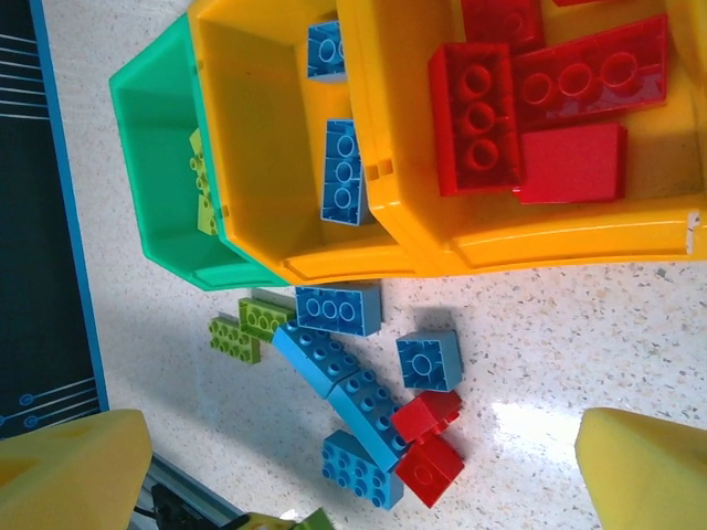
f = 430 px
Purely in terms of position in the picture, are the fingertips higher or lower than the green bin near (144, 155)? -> Lower.
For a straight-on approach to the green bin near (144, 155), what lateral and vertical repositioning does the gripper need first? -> 6.7 in to the left, 0.1 in up.
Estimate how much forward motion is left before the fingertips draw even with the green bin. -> About 11.0 in.
